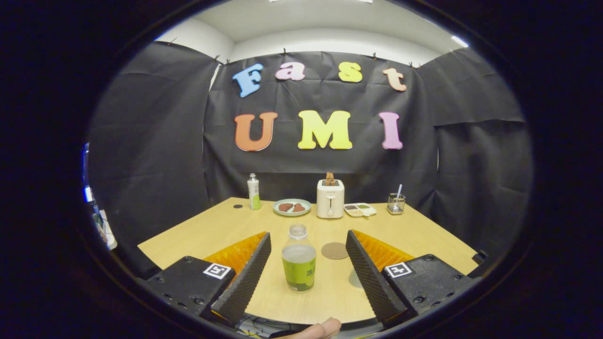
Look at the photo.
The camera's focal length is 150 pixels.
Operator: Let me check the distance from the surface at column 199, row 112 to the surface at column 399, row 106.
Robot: 151.7 centimetres
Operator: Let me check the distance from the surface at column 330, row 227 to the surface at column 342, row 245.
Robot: 16.4 centimetres
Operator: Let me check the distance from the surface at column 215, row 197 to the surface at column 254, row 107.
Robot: 84.0 centimetres
